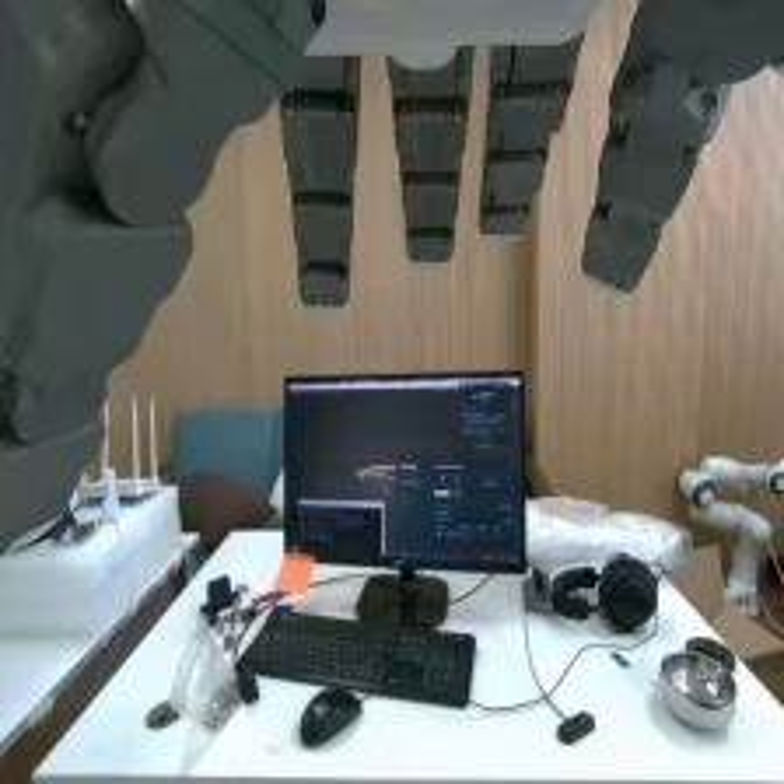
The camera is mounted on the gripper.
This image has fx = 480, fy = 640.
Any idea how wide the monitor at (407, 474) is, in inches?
Around 20.6 in, I'd say.
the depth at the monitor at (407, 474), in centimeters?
I'd say 105.9 cm.
